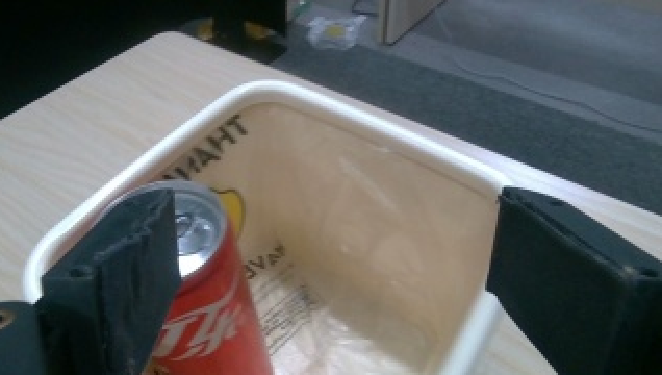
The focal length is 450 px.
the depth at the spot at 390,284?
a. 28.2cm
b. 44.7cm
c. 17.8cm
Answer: a. 28.2cm
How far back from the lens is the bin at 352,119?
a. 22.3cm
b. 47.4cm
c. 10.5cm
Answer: a. 22.3cm
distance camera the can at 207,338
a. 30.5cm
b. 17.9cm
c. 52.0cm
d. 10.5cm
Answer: b. 17.9cm
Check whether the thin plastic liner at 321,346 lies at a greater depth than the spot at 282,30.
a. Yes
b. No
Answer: b. No
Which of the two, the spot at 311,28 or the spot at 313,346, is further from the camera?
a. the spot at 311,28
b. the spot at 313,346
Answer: a. the spot at 311,28
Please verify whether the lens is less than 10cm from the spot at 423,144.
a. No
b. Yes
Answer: a. No
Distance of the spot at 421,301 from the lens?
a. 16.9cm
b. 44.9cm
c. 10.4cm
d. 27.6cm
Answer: d. 27.6cm
